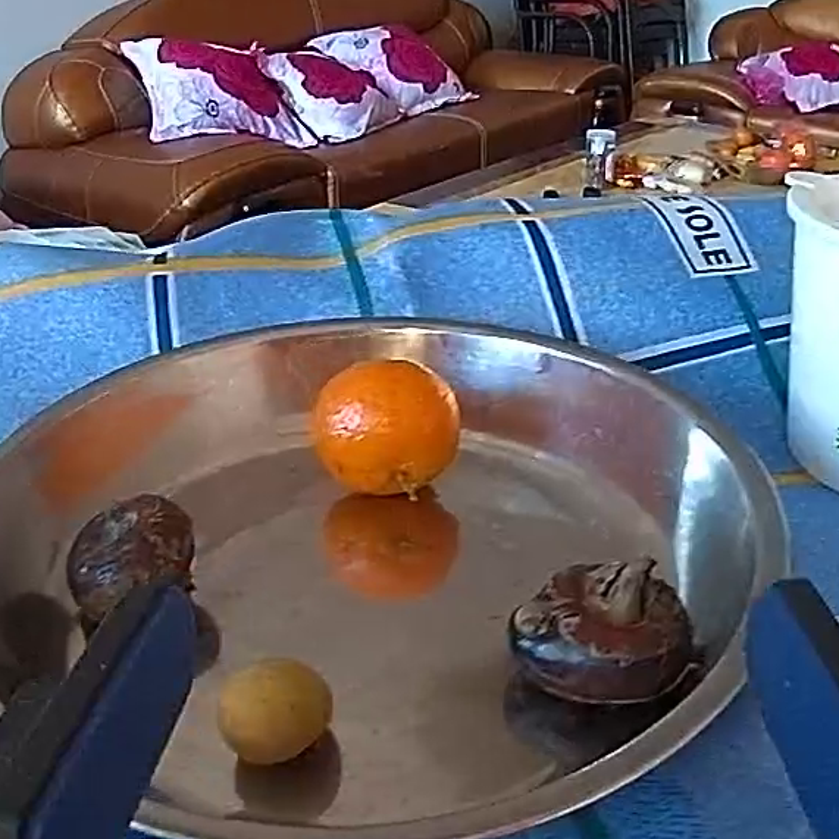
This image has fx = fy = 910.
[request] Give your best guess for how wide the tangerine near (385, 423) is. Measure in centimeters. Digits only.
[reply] 4.9
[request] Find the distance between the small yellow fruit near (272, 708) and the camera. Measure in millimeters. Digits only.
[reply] 190
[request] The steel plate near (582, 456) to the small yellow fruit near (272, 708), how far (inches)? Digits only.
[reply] 6.0
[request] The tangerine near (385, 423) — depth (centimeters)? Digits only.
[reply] 28.5
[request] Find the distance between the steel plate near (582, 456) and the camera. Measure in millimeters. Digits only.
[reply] 310
